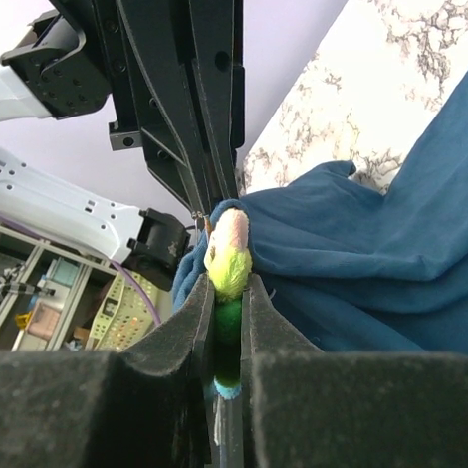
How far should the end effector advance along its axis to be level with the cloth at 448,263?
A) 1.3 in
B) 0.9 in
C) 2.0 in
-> A)
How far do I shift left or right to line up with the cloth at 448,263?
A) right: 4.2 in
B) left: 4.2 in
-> A)
